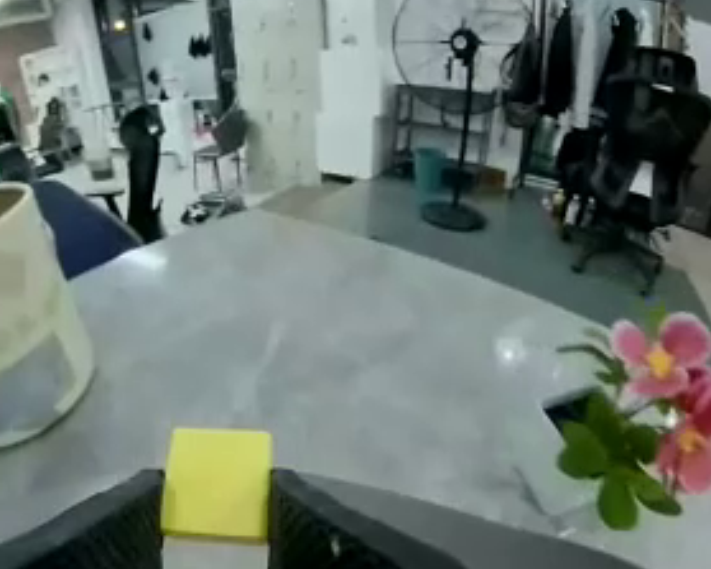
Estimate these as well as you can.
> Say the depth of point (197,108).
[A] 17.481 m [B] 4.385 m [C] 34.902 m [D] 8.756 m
B
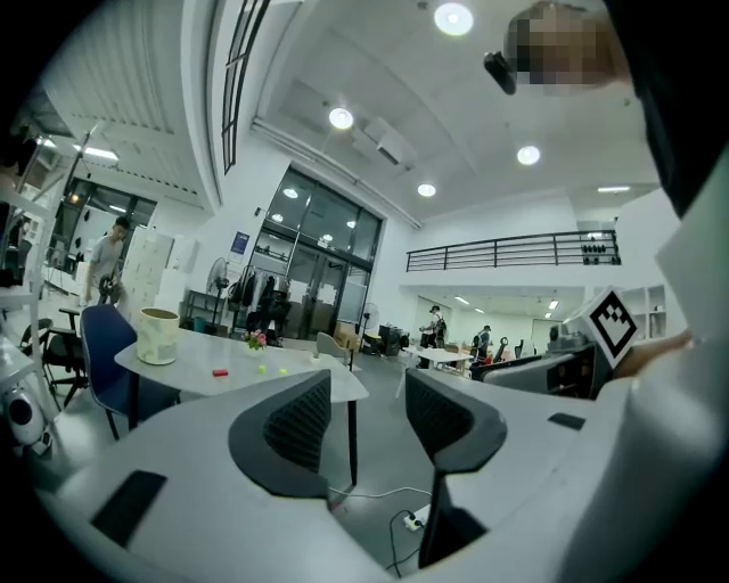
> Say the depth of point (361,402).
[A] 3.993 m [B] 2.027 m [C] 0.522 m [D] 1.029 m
B
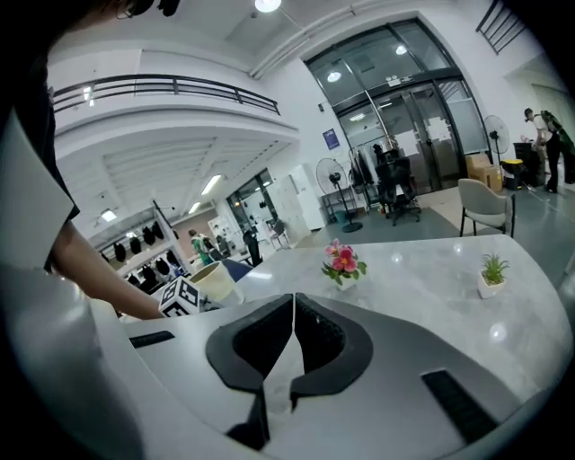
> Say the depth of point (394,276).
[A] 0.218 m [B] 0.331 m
B
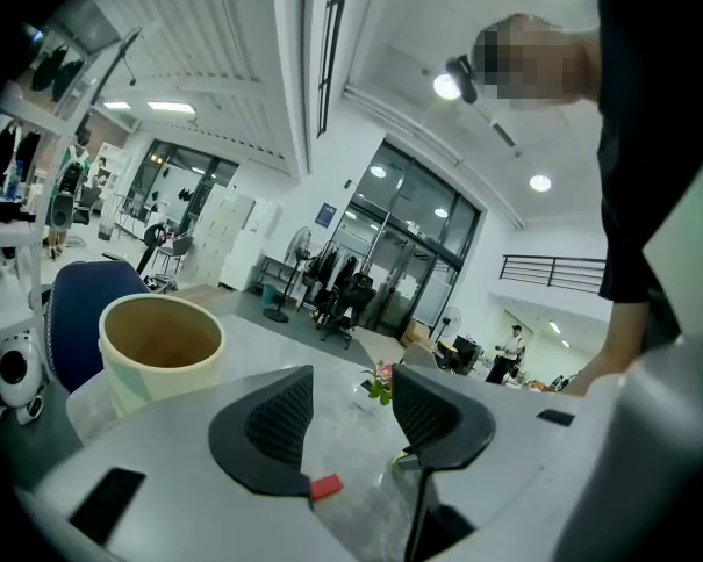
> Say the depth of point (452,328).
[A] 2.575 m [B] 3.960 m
B
